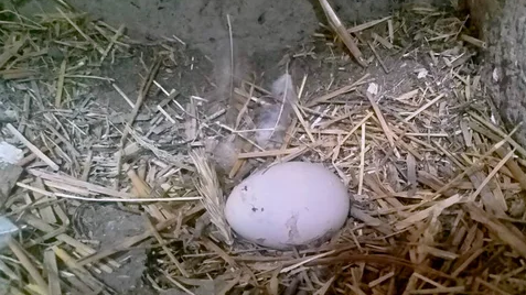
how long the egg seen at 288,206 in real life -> 0.059 metres
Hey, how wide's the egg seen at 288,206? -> 0.040 metres
